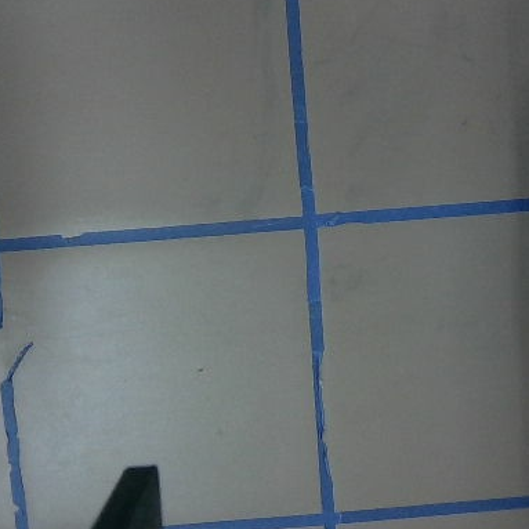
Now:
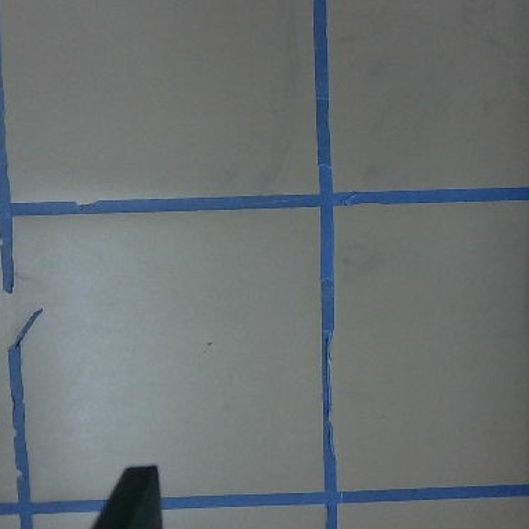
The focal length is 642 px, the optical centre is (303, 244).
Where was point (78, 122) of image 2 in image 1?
[60, 156]
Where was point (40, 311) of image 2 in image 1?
[31, 345]
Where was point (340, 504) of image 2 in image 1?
[338, 525]
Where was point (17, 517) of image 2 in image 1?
out of view
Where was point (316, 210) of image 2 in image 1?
[300, 233]
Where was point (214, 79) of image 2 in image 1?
[193, 108]
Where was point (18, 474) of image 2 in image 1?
[16, 509]
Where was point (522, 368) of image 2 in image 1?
[514, 379]
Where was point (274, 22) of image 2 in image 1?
[249, 49]
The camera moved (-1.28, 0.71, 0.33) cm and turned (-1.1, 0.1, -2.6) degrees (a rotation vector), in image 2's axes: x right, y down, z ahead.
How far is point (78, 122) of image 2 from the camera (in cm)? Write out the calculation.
In image 1: (60, 156)
Lens distortion: small
Corrected for the turn = (60, 156) rotated by (1.1, -0.1, 2.6) degrees = (63, 132)
Shift in x = 63 - 78 = -15 px
Pixels from centre = 63 - 303 = -240 px
Depth = (focal length * move right - pixels from centre * move ahead) / shift = (642 * (-1.28) - (-240) * 0.33) / (-15) = (-821.76 - (-79.2)) / (-15) = -742.56 / (-15) = 49.5 cm
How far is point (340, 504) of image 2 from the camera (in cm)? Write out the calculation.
In image 1: (338, 525)
Lens distortion: small
Corrected for the turn = (338, 525) rotated by (1.1, -0.1, 2.6) degrees = (324, 512)
Shift in x = 324 - 340 = -16 px
Pixels from centre = 324 - 303 = 21 px
Depth = (focal length * move right - pixels from centre * move ahead) / shift = (642 * (-1.28) - 21 * 0.33) / (-16) = (-821.76 - 6.93) / (-16) = -828.69 / (-16) = 51.8 cm
